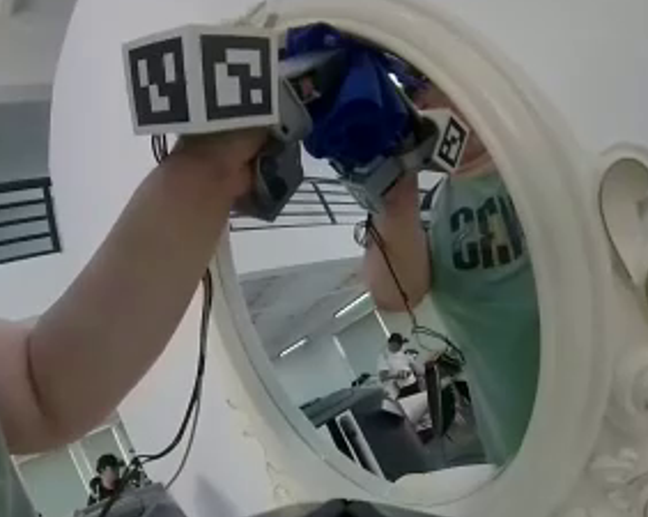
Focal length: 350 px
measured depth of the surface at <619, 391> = 16.1 cm
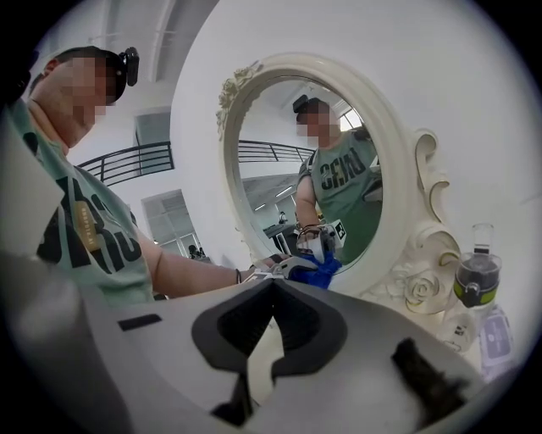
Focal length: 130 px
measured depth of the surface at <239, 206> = 47.4 cm
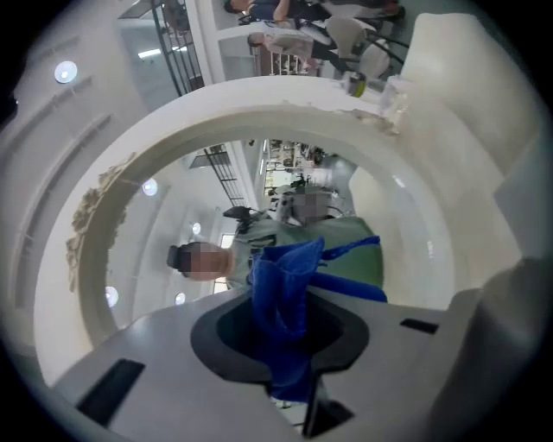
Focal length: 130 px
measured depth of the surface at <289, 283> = 8.2 cm
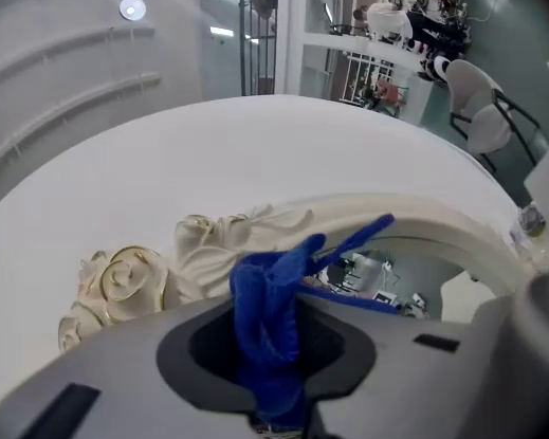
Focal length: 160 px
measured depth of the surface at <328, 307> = 8.4 cm
